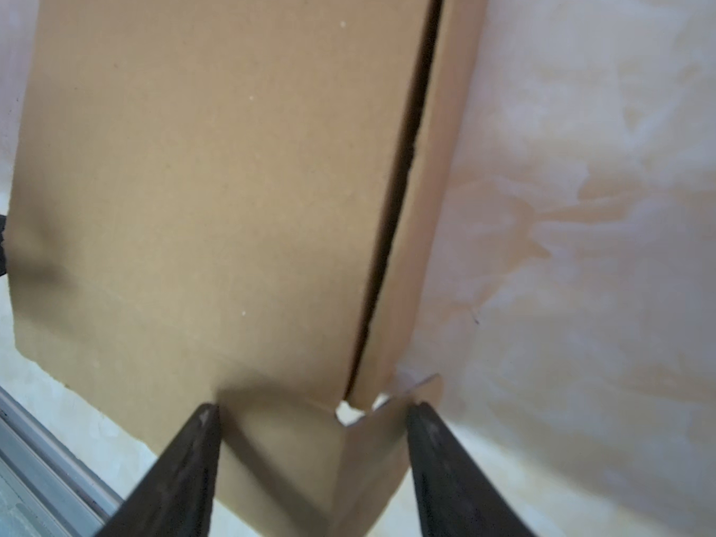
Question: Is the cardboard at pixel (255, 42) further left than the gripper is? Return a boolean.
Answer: true

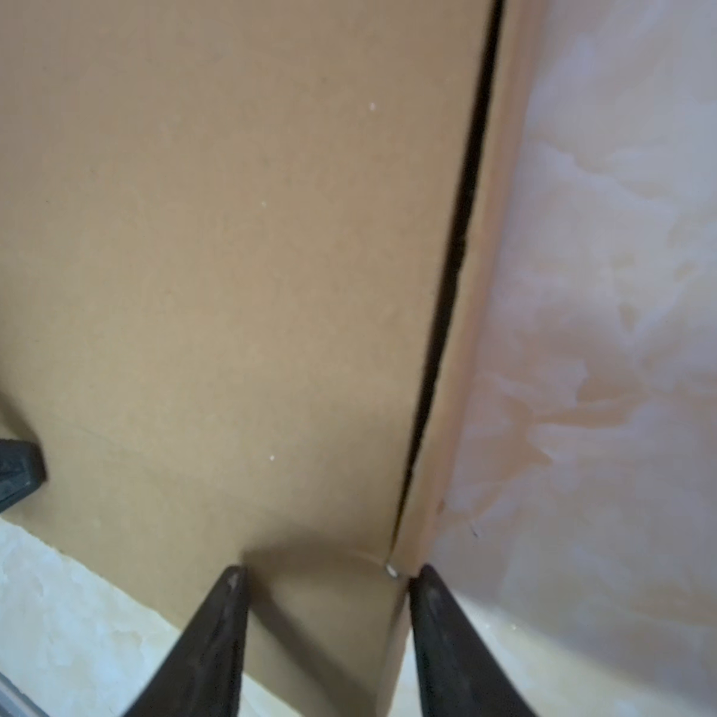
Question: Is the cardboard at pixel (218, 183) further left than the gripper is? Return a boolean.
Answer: true

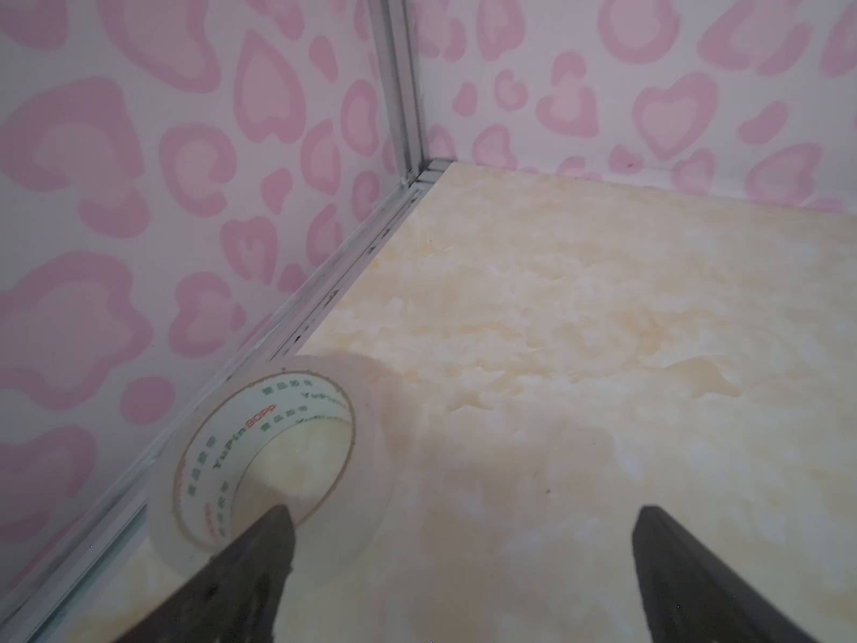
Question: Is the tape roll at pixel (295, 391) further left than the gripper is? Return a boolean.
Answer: true

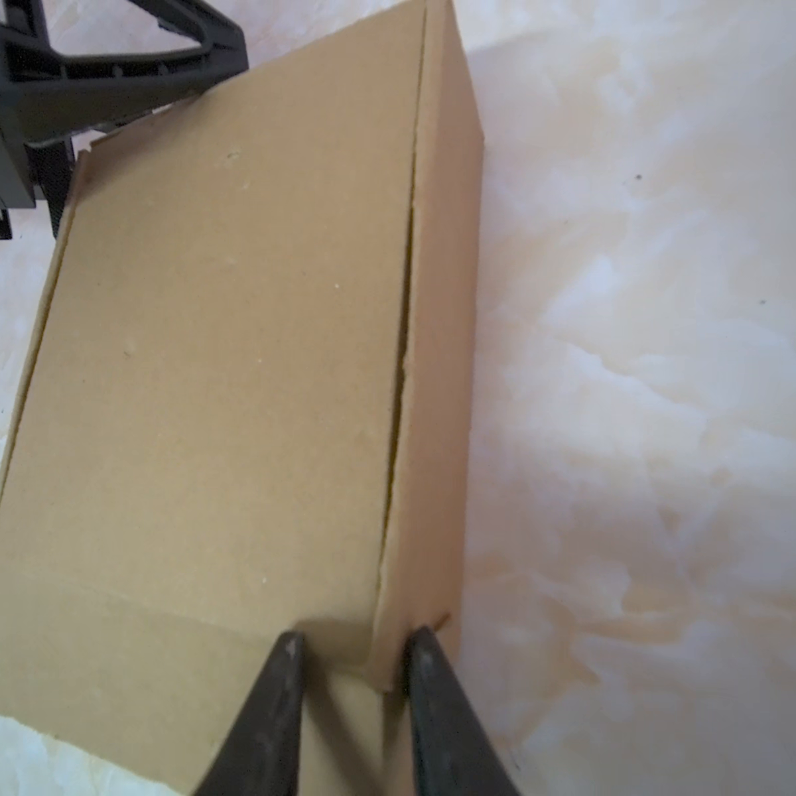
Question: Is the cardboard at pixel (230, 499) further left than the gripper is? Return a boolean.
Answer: true

